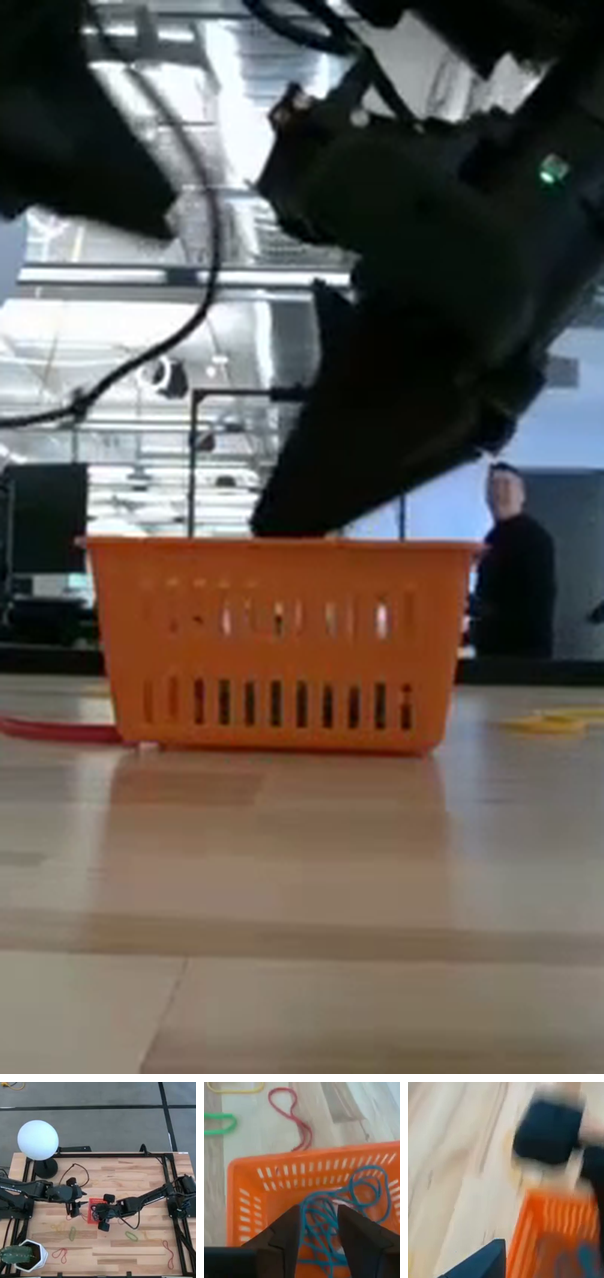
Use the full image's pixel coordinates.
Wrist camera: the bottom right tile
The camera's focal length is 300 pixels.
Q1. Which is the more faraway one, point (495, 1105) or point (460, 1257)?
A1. Point (495, 1105).

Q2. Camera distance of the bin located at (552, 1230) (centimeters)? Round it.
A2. 31cm.

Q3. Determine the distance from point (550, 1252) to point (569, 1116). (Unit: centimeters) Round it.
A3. 16cm.

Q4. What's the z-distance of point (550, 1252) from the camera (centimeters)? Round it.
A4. 30cm.

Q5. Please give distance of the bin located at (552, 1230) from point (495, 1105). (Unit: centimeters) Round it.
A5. 23cm.

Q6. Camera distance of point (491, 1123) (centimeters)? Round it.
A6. 44cm.

